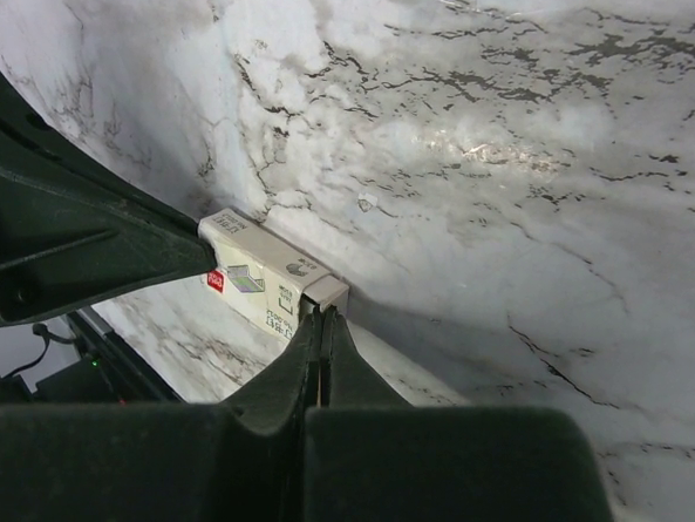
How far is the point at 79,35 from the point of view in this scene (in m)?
0.22

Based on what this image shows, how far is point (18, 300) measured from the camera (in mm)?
170

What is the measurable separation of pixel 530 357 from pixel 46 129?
18.0cm

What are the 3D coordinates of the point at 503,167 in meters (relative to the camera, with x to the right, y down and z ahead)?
(0.033, -0.020, 0.098)

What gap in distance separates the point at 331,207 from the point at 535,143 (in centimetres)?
6.6

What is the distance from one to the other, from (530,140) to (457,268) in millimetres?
37

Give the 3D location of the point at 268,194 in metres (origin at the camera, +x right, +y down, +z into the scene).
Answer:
(-0.027, -0.023, 0.160)

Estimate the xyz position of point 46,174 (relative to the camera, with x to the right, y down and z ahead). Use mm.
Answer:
(-101, -29, 152)

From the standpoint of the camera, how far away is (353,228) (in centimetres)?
13.8

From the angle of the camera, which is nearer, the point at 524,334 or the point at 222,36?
the point at 524,334

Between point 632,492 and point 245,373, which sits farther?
point 245,373

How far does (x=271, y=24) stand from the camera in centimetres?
12.8

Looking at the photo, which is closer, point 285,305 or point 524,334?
point 524,334

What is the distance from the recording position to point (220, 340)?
24.5 centimetres

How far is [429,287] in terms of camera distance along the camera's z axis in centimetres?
12.7

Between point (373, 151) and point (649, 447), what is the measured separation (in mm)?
94

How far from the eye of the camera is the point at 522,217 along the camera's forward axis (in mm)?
100

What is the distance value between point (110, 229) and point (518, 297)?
138 mm

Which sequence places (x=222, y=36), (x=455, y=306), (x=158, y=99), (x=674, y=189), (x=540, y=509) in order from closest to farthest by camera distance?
(x=540, y=509), (x=674, y=189), (x=455, y=306), (x=222, y=36), (x=158, y=99)

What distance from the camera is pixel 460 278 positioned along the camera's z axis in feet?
0.39

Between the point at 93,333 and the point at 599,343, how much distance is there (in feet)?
1.60

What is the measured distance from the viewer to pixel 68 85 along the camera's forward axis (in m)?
0.25

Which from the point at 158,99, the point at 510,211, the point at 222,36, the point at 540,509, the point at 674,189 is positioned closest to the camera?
the point at 540,509
